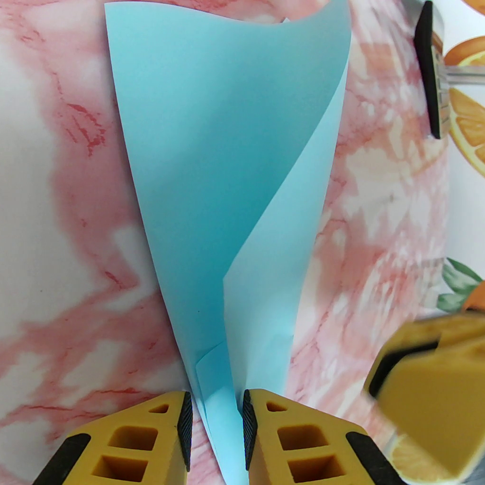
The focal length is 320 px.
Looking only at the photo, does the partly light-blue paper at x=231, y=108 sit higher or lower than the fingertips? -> In the photo, the partly light-blue paper at x=231, y=108 appears higher than the fingertips.
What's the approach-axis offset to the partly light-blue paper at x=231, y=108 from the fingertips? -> 1.4 inches.
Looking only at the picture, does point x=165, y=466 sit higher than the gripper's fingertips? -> No.
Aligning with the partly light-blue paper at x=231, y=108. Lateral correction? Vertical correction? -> 0.5 inches to the right and 3.1 inches up, roughly.
